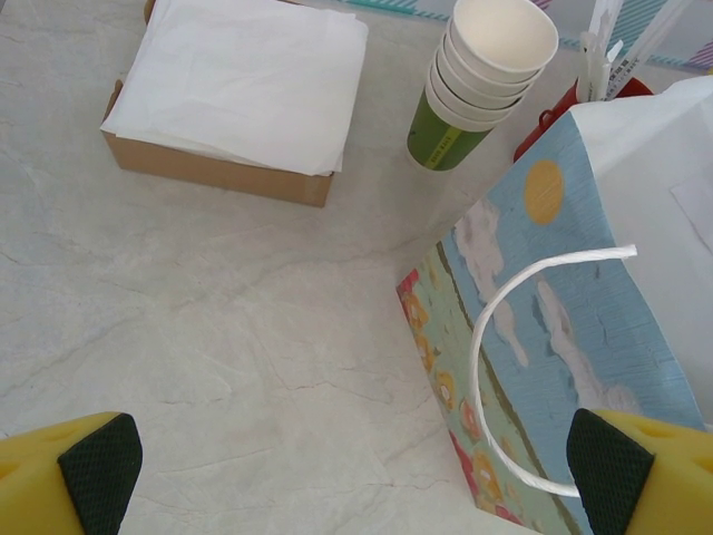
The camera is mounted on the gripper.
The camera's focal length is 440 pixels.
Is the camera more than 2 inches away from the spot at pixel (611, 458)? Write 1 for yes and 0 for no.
1
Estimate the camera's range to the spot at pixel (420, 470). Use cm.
The camera is 38 centimeters from the spot at pixel (420, 470).
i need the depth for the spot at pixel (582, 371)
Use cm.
The camera is 20 centimeters from the spot at pixel (582, 371).
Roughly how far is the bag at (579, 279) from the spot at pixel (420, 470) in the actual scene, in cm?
Looks like 26 centimeters.
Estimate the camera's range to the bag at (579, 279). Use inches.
Looks like 7 inches.
